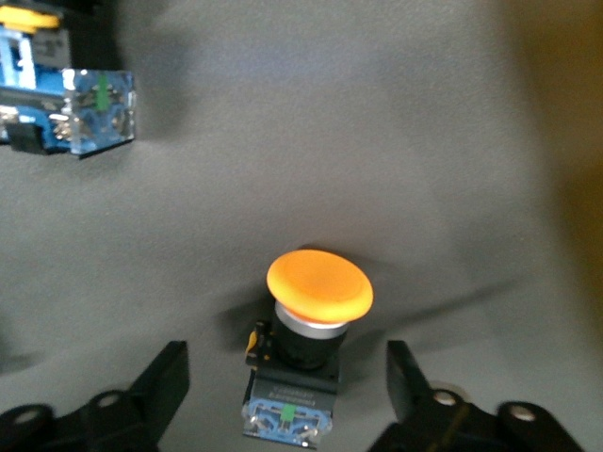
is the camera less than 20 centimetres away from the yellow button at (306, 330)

yes

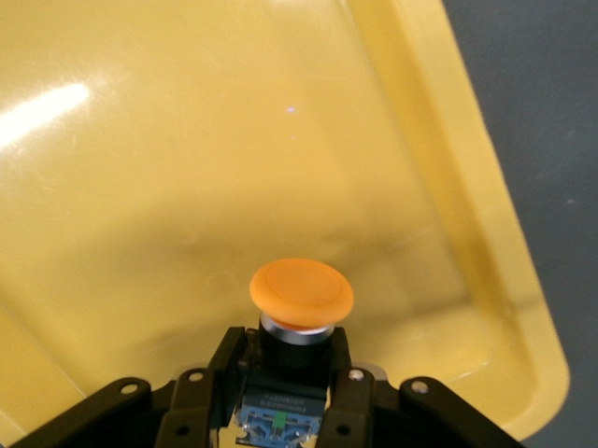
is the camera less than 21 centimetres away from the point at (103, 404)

yes

